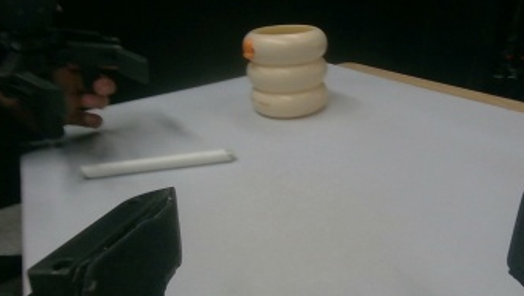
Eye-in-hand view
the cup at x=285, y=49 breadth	95 millimetres
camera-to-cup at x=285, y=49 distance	381 millimetres
